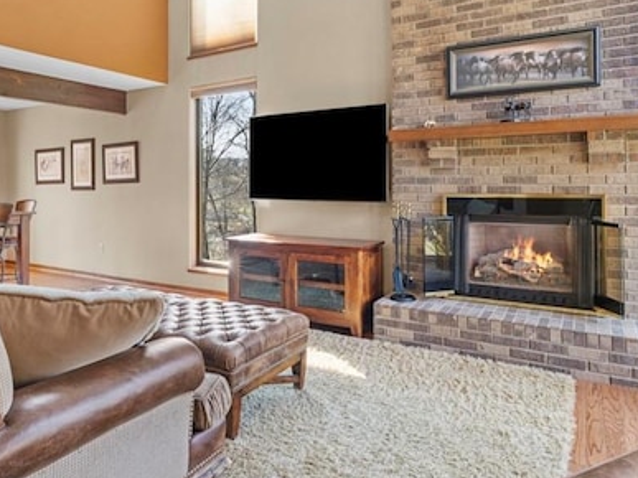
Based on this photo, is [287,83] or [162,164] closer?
[287,83]

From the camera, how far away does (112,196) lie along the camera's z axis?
593cm

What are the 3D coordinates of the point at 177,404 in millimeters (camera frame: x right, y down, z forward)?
(-424, 486, 1499)

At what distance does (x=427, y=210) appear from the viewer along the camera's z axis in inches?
155

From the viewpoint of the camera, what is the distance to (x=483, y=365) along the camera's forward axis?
10.7 ft

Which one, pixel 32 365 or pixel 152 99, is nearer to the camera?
pixel 32 365

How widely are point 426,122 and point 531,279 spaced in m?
1.37

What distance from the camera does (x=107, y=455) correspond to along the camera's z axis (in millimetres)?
1292

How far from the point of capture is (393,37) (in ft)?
13.0

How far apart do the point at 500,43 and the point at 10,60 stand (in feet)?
13.6

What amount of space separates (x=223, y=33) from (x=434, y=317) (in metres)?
3.52

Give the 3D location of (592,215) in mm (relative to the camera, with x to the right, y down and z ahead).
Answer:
(1813, -173, 3446)

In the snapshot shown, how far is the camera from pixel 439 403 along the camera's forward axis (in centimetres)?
272

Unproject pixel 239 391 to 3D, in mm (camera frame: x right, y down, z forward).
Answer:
(-351, 657, 2219)

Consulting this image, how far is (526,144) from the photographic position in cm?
356

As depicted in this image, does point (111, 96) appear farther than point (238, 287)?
Yes

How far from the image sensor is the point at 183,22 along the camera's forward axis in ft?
16.9

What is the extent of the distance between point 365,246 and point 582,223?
1.49 meters

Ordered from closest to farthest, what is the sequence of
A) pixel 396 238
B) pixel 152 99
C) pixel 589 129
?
pixel 589 129 < pixel 396 238 < pixel 152 99

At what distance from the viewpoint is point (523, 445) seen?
7.57 ft

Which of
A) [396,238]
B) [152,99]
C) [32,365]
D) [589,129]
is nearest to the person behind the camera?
[32,365]

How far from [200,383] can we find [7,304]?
1.99 ft

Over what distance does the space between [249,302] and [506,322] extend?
2051 mm
